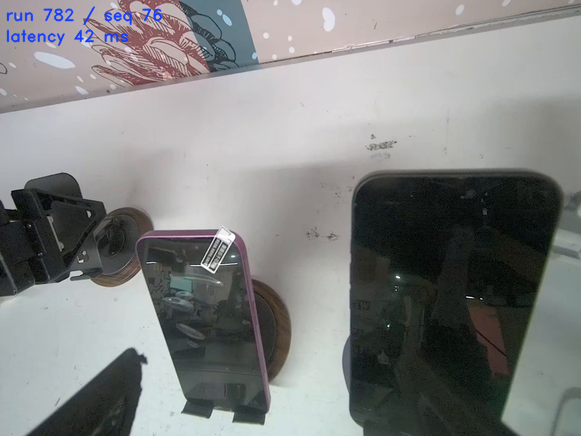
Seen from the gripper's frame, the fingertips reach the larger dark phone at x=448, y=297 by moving 7.8cm right, 0.4cm up and 2.5cm forward.
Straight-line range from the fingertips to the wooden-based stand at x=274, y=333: 15.6cm.
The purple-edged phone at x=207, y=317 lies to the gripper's left.
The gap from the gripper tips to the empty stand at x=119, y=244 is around 29.3cm.
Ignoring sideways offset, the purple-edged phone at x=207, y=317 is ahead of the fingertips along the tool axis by 6.4cm.
